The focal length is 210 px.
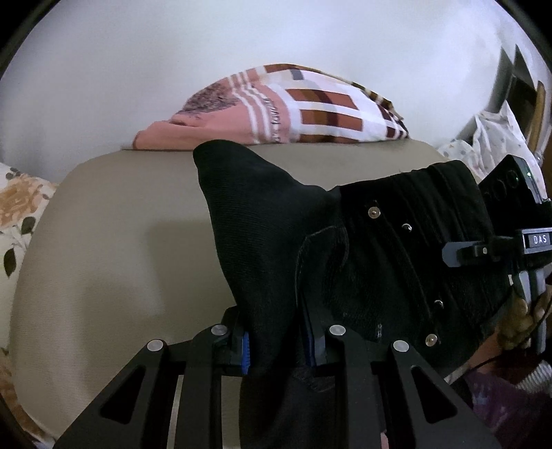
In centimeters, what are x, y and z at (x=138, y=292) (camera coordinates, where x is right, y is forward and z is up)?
(-15.9, 20.1, -6.8)

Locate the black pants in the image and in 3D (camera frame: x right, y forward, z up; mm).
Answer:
[362,262], at (61, 141, -21)

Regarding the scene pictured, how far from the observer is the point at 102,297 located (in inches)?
7.32

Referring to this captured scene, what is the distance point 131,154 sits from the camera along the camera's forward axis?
38.5 centimetres

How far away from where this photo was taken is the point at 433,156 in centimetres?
54.4

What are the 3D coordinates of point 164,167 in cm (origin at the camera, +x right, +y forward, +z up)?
(-21.4, 35.3, 12.6)

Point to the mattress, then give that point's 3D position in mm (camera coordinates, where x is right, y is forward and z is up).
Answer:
[120,259], at (-204, 224, -34)

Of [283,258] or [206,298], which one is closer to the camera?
[283,258]

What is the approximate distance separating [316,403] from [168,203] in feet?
1.020

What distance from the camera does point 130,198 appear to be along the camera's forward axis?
11.58 inches

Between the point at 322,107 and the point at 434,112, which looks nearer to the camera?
the point at 322,107

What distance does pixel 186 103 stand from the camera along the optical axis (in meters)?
0.454

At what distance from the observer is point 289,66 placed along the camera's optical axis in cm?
43.7

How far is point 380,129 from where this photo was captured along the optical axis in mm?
469

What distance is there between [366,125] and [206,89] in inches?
16.57

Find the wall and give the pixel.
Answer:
(172, 51)

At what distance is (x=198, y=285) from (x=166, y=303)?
1.66 inches

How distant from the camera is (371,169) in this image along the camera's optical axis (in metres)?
0.401

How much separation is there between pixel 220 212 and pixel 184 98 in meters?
0.541

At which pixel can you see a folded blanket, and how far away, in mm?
(293,110), 369 mm

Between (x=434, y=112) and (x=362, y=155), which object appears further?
(x=434, y=112)
